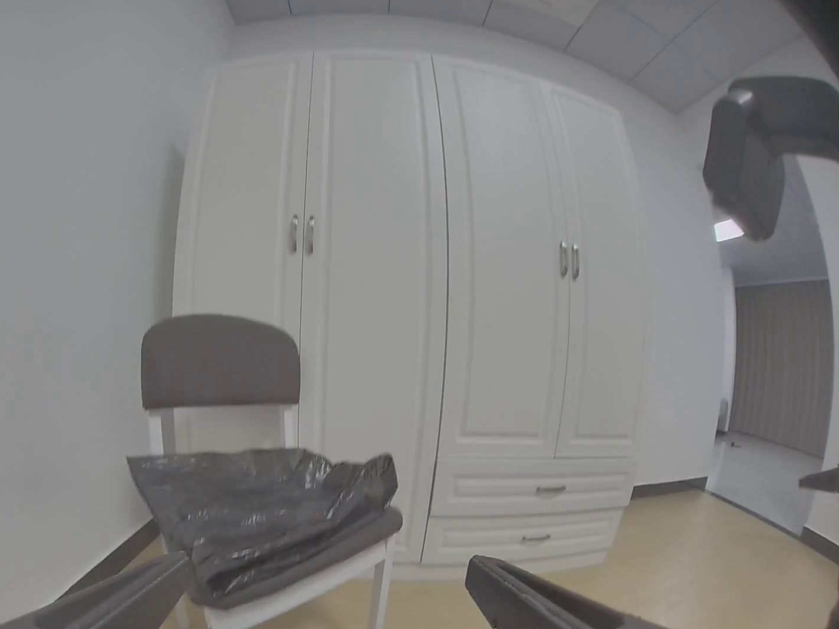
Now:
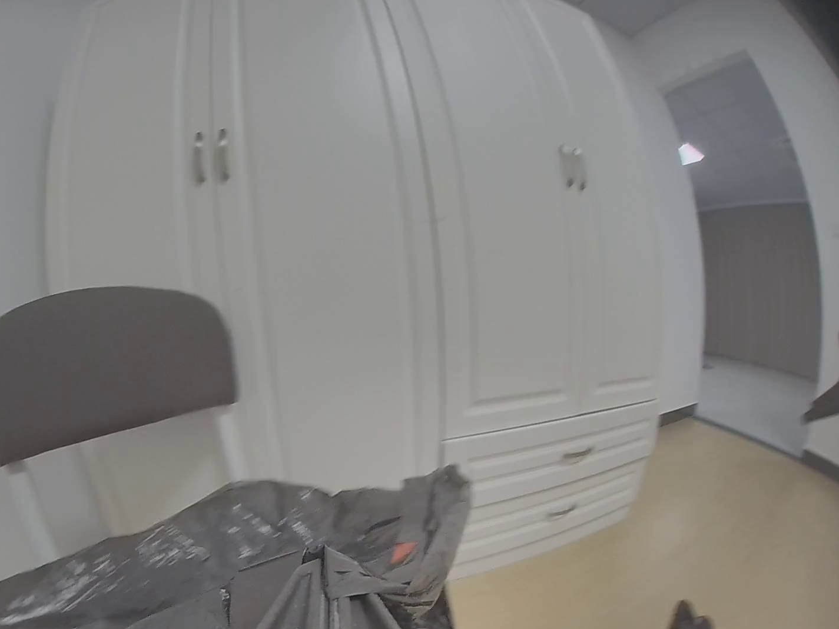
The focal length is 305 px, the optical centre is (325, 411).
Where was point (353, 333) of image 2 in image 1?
[382, 371]
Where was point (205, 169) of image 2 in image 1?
[297, 242]
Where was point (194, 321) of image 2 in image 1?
[279, 347]
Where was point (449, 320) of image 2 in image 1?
[451, 371]
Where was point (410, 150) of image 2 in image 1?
[440, 246]
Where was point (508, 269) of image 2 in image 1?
[502, 338]
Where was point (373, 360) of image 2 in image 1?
[393, 392]
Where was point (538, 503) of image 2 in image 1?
[513, 526]
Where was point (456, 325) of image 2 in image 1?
[455, 375]
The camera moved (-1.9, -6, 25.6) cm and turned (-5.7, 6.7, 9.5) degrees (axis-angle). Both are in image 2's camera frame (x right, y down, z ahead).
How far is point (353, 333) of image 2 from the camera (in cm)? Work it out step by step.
Match in image 1: (382, 371)
Lens distortion: small
With the camera's turn undone = (382, 371) rotated by (5.7, -6.7, -9.5) degrees = (337, 334)
Disparity in x = 337 - 353 = -16 px
Pixels from centre = 337 - 325 = 12 px
Depth = (focal length × move right - pixels from centre × move ahead) / disparity = (305 × (-1.9) - 12 × 25.6) / (-16) = (-579.5 - 307.2) / (-16) = -886.7 / (-16) = 55.4 cm
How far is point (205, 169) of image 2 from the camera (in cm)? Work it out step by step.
Match in image 1: (297, 242)
Lens distortion: too large to triangulate
Depth ≈ 45.0 cm
